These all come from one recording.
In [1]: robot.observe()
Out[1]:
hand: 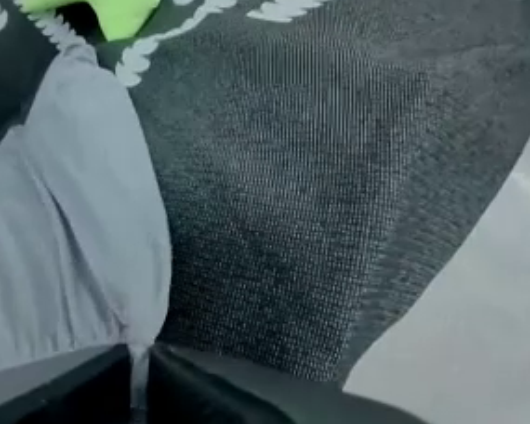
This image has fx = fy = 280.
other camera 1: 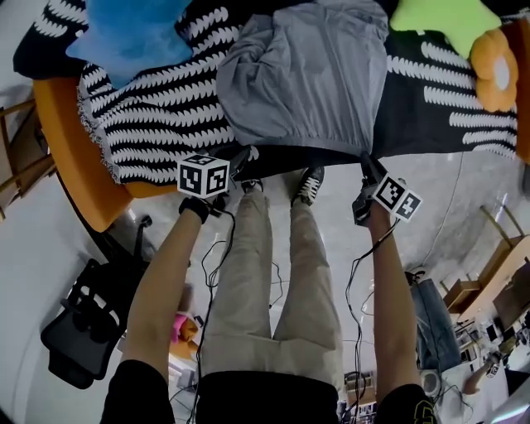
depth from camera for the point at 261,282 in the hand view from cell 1 148 millimeters
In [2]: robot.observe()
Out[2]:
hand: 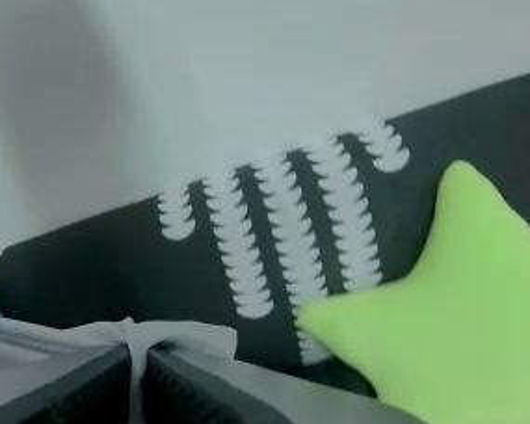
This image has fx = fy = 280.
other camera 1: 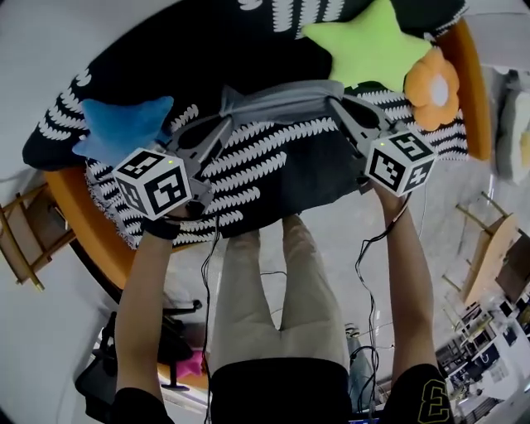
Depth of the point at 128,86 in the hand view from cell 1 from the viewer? 208 millimeters
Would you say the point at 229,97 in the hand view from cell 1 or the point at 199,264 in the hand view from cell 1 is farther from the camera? the point at 229,97 in the hand view from cell 1
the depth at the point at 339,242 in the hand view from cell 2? 343 millimeters
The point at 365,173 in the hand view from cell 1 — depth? 154 millimeters
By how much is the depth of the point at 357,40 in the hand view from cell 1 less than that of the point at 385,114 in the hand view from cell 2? 181 millimeters
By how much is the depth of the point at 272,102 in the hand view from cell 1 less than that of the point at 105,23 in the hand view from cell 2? 98 millimeters
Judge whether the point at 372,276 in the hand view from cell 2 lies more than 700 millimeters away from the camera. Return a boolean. false
